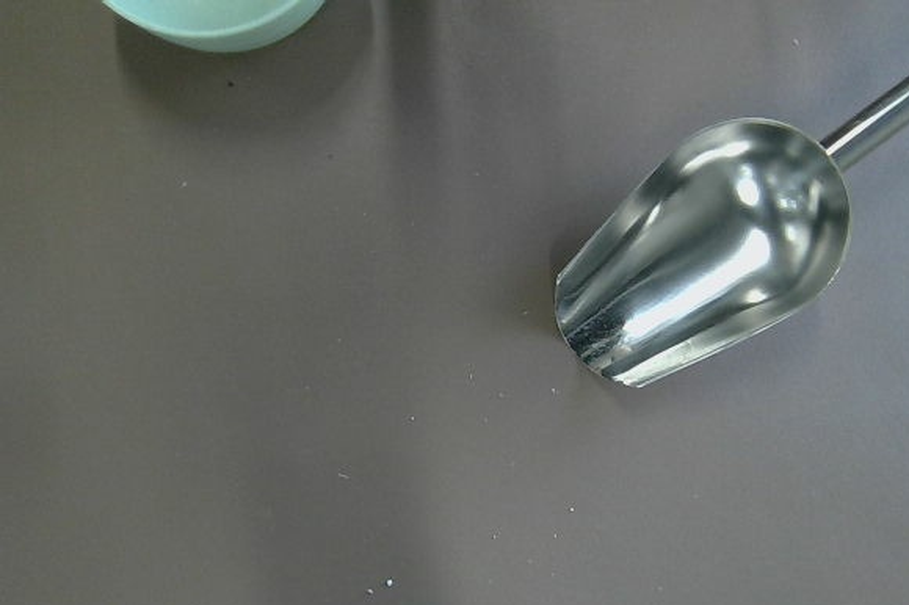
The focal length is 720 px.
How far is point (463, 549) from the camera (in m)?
0.38
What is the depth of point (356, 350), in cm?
38.2
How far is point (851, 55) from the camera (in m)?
0.39
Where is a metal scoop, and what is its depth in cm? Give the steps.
Location: (706, 257)
Endpoints: (720, 123), (845, 249)
Size in pixels = sqrt((845 - 720)**2 + (249 - 123)**2) = 177 px
Actual size ~ 8.7 cm
Distance from the camera = focal length * actual size / size in pixels = 720 * 8.7 / 177 = 35.4 cm
